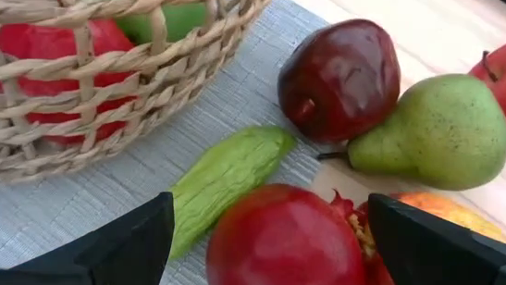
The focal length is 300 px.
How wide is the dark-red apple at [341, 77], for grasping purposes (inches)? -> Maybe 3.0 in.
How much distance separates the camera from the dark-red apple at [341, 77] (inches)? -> Roughly 6.9 in from the viewpoint.
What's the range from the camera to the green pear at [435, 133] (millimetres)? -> It's about 175 mm away.
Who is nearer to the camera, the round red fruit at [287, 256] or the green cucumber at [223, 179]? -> Pretty sure it's the round red fruit.
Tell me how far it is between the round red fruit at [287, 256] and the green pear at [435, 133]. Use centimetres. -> They're about 11.6 cm apart.
